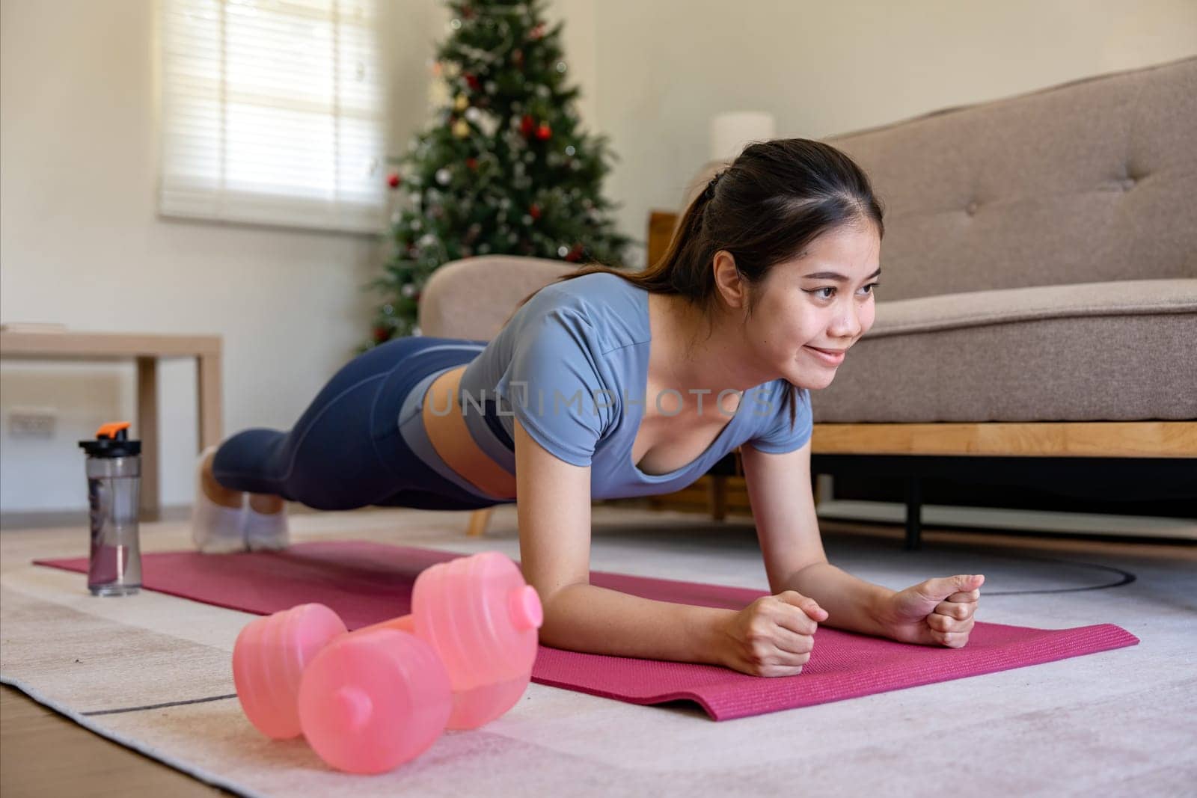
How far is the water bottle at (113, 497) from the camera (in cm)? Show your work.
Endpoints: (108, 424), (120, 595)
Actual span: about 26.9 cm
Span in the image = sqrt((120 - 108)^2 + (595 - 424)^2) = 171 px
Focal length: about 1170 px
Distance = focal length * actual span / span in the image = 1170 * 26.9 / 171 = 184.1 cm
